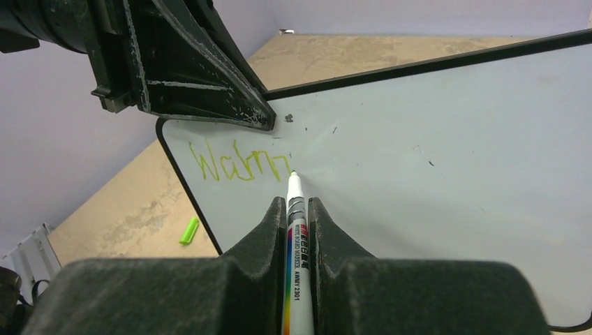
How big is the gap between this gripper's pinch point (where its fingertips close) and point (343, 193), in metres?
0.076

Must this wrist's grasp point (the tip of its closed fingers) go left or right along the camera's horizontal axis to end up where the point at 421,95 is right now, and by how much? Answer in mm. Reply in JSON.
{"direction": "right", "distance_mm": 68}

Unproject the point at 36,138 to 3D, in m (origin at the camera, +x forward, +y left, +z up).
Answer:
(0.542, 0.480, 0.061)

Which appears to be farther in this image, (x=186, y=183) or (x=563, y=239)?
(x=186, y=183)

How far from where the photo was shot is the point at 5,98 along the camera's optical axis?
1.638 ft

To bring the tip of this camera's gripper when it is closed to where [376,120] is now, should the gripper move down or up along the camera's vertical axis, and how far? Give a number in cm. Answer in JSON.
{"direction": "up", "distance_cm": 5.7}

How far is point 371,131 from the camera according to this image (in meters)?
0.186

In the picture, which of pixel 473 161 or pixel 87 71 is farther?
pixel 87 71

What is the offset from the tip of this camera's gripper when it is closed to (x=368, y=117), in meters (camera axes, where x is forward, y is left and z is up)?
(0.034, -0.042, 0.059)

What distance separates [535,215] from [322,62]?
534mm

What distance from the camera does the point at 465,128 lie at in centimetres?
16.8

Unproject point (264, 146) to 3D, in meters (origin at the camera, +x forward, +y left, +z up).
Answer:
(0.216, 0.027, 0.018)

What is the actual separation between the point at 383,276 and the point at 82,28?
0.196 metres

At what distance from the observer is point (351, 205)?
21.9 cm

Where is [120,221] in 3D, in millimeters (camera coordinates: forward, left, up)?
(523, 315, -86)

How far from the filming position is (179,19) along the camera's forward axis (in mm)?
161

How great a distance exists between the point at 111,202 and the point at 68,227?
0.308 ft

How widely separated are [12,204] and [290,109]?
0.635 metres

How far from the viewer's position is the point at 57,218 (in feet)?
1.975

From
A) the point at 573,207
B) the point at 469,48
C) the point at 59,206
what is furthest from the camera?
the point at 59,206

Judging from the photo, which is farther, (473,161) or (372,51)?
(372,51)

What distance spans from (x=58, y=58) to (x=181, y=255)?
0.429 meters

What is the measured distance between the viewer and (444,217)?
0.659 ft

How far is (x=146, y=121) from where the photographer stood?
0.671 m

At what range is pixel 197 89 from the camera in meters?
0.191

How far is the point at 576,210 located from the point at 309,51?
0.612 metres

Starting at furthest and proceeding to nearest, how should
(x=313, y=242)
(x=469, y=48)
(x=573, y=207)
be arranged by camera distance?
1. (x=469, y=48)
2. (x=573, y=207)
3. (x=313, y=242)
